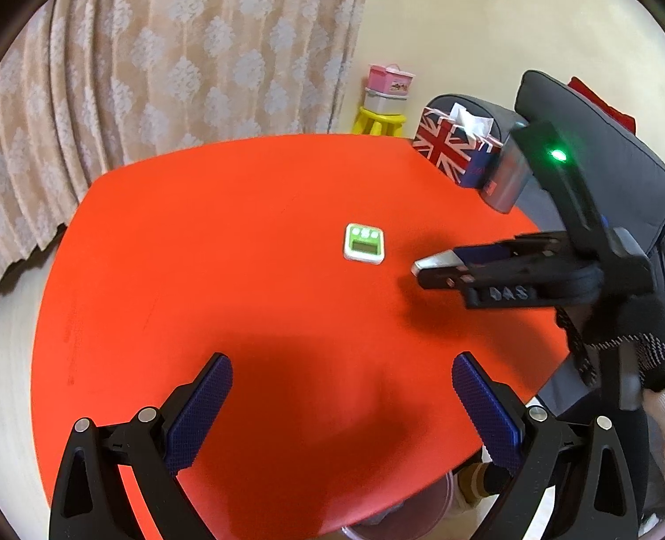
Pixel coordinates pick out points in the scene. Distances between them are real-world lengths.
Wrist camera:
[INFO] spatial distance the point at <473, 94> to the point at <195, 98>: 52 inches
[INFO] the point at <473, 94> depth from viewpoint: 43 inches
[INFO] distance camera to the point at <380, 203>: 14 inches
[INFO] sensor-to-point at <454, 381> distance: 4 inches
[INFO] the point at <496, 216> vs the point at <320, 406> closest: the point at <320, 406>
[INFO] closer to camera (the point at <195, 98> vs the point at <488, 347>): the point at <488, 347>
